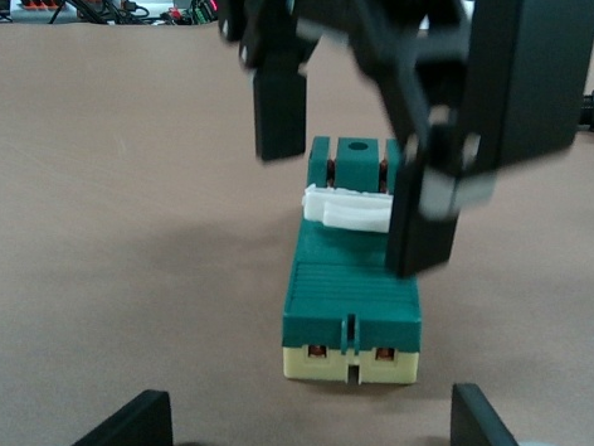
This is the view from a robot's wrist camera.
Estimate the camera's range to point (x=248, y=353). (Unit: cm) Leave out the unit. 17.3
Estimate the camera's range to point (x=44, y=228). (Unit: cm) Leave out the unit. 25.0
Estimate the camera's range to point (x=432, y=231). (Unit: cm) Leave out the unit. 13.9
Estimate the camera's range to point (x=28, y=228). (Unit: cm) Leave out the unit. 25.1
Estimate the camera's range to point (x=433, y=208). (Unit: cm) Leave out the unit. 12.8
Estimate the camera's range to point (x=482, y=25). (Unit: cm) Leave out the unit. 10.1
